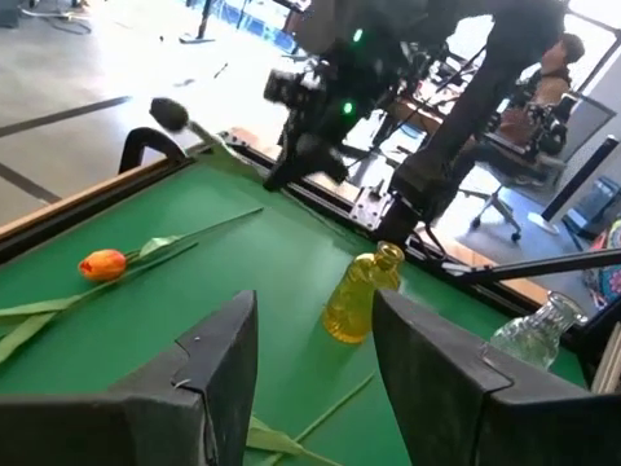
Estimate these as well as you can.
[request] What's the distance to point column 44, row 391 from the camera position?
[reply] 0.32 m
[request] whats closer to the camera point column 39, row 78 or point column 606, row 83
[reply] point column 39, row 78
[request] Next, the distance between point column 538, row 150 and point column 606, row 83.
[reply] 3.10 m
[request] Not the pixel distance, the real one: how far is point column 302, row 259 from point column 206, row 335?
[reply] 0.55 m
